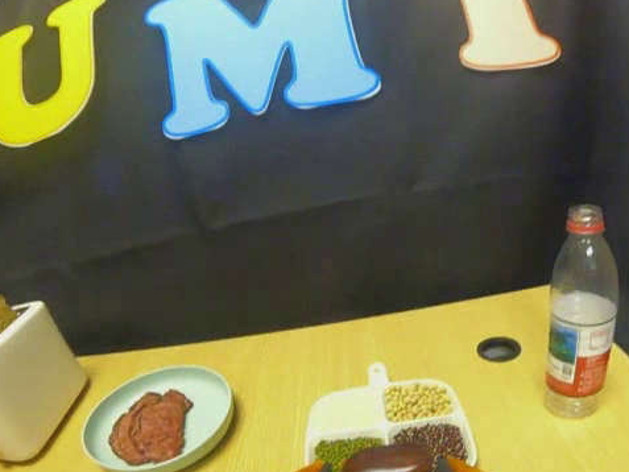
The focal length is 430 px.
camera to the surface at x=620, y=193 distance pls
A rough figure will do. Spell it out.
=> fifty-five centimetres
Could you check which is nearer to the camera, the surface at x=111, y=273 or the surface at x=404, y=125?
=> the surface at x=404, y=125
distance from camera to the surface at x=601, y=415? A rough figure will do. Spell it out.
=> thirty centimetres
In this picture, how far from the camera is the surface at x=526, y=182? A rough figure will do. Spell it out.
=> sixty centimetres
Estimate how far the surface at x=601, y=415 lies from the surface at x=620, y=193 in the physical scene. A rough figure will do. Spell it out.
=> forty-three centimetres
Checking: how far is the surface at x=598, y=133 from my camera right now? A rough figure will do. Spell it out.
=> fifty-five centimetres
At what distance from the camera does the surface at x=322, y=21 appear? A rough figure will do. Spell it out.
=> fifty-eight centimetres
